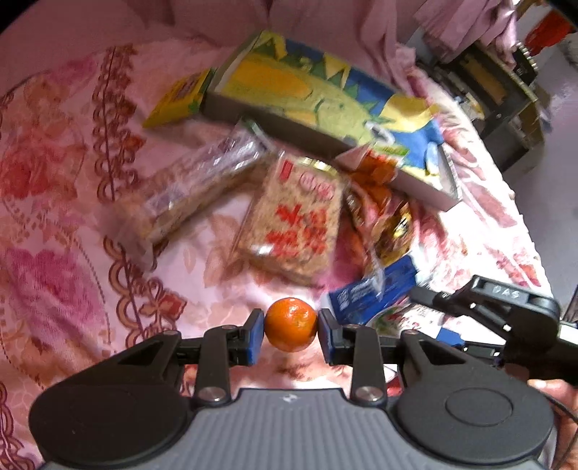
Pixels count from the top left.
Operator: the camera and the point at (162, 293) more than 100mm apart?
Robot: Yes.
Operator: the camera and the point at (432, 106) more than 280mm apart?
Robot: Yes.
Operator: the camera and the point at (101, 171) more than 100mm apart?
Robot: Yes.
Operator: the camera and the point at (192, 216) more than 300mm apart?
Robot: No.
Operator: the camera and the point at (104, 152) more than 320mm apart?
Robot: No.
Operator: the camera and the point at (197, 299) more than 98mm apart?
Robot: Yes.
